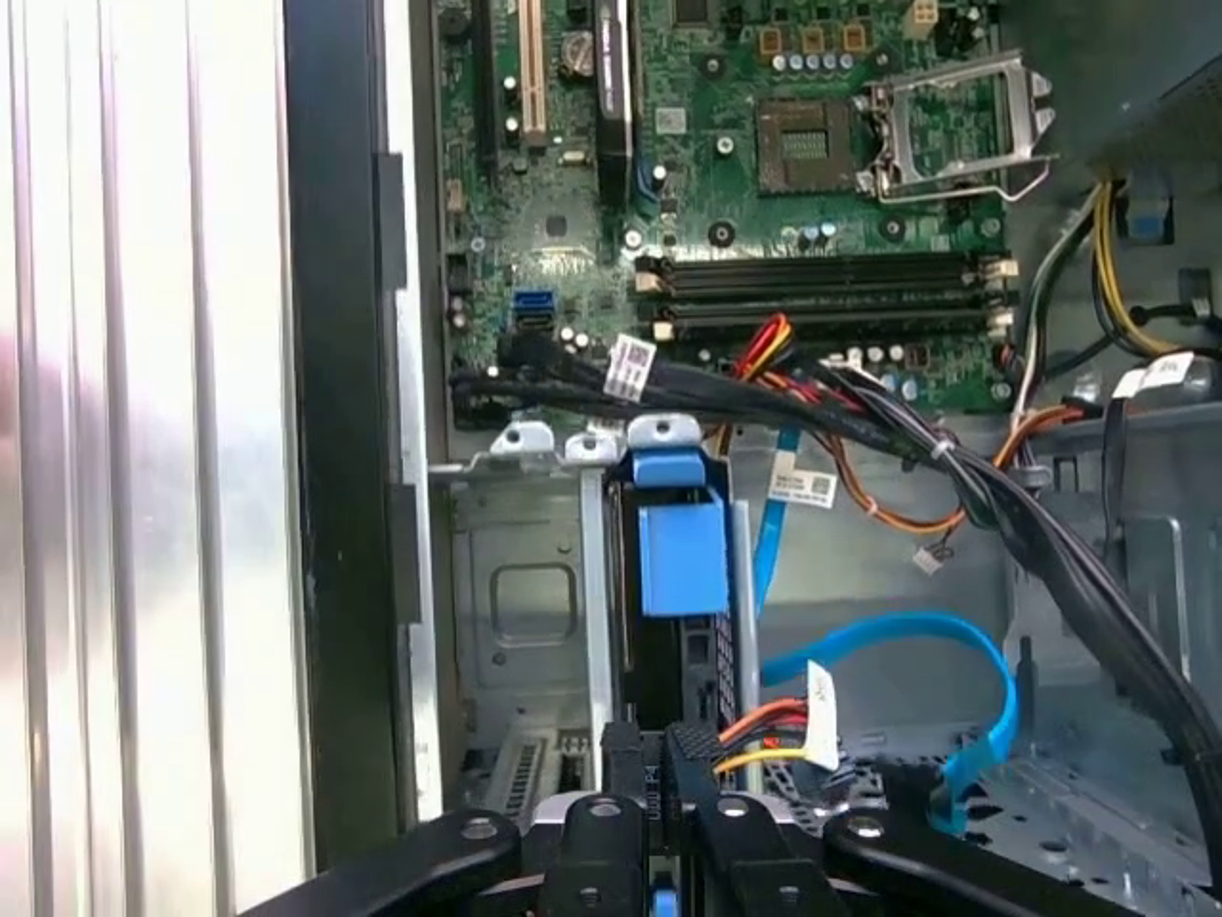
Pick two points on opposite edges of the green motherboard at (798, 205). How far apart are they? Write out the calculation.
Physical span ≈ 24.1 cm
Edges: (445, 205), (1001, 205)
Span in pixels = 1001 - 445 = 556 px
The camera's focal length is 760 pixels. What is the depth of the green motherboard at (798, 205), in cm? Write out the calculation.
Distance = focal length * physical span / span in pixels = 760 * 24.1 / 556 = 32.9 cm
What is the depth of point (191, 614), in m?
0.338
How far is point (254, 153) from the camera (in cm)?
34.3
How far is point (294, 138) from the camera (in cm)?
16.7
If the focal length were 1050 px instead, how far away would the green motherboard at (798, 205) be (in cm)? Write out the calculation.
Distance = focal length * physical span / span in pixels = 1050 * 24.1 / 556 = 45.5 cm
